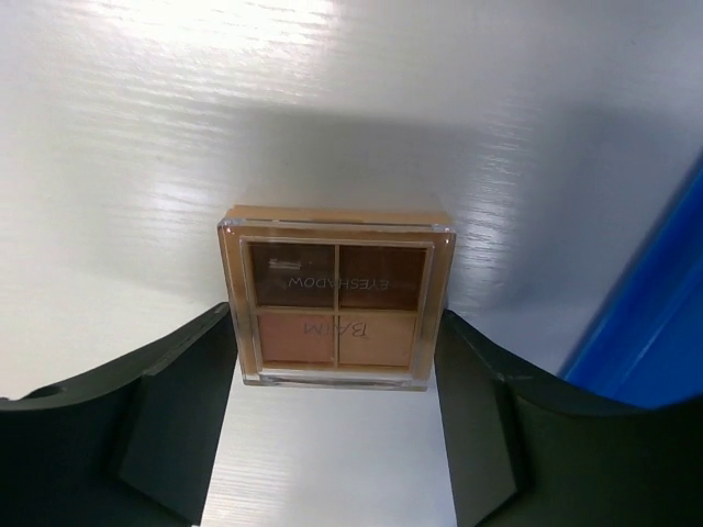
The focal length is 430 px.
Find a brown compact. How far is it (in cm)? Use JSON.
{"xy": [337, 290], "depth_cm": 13.0}
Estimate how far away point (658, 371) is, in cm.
14.1
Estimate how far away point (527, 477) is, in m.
0.067
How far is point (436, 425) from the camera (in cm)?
18.2
